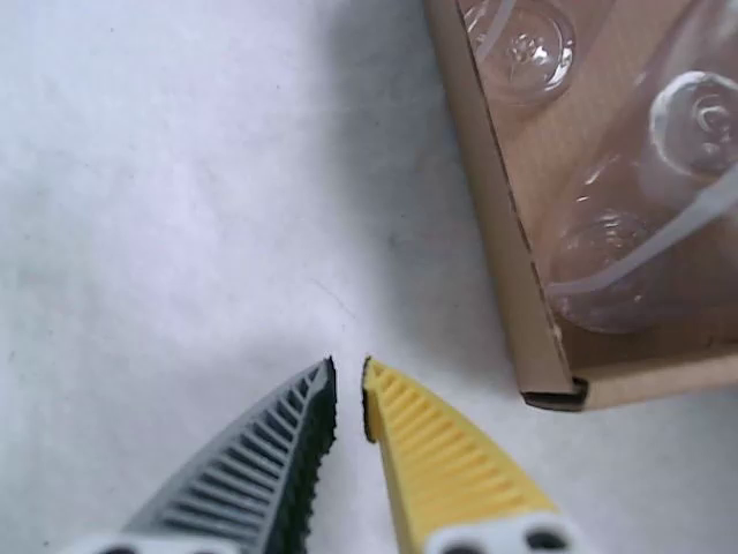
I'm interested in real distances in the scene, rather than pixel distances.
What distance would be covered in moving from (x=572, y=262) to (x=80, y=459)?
0.162 m

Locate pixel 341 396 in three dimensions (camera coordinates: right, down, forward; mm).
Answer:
(-9, 36, 159)

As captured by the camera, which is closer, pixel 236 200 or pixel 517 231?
pixel 517 231

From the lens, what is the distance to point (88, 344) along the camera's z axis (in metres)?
0.165

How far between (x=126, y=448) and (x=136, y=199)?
3.13 inches

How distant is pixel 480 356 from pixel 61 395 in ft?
0.426

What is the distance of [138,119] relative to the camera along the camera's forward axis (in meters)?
0.181

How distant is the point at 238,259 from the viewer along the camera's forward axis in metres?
0.169

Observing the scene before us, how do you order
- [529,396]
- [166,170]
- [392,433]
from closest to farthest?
[392,433] < [529,396] < [166,170]

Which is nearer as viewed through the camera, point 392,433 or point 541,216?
point 392,433

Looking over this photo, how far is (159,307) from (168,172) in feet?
0.151

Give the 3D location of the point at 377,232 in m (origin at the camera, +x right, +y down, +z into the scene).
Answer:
(0.003, -0.015, 0.169)

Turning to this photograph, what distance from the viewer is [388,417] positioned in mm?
109

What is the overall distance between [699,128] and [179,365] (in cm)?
18.1

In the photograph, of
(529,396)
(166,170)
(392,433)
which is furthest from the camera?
(166,170)

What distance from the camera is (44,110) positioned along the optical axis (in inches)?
7.21

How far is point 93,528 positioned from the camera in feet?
0.505

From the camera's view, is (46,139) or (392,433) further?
(46,139)

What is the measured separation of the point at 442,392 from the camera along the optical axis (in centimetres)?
15.8

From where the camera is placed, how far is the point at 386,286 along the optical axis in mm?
165

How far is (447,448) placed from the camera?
0.099 metres

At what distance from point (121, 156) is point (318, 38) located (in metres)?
0.080

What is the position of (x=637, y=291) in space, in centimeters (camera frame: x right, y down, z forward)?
(8.1, 0.4, 15.9)
